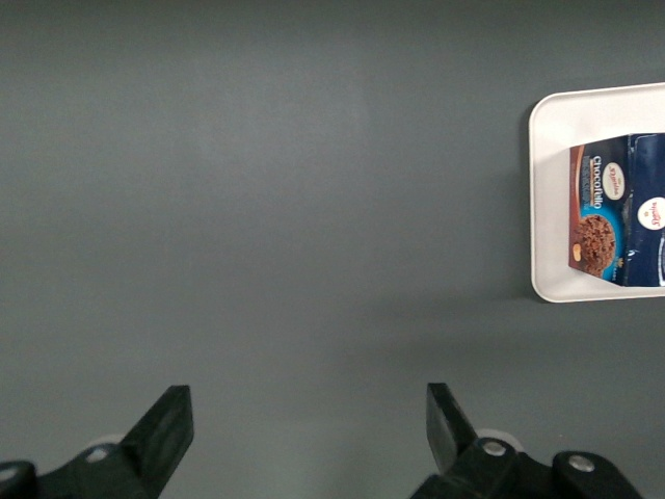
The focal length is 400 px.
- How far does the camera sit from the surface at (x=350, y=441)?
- 23.0 inches
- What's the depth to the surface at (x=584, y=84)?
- 19.1 inches
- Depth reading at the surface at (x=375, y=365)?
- 22.2 inches
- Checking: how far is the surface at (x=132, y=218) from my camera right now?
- 21.1 inches
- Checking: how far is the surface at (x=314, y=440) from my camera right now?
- 23.1 inches
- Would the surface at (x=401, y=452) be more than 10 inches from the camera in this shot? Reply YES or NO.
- YES
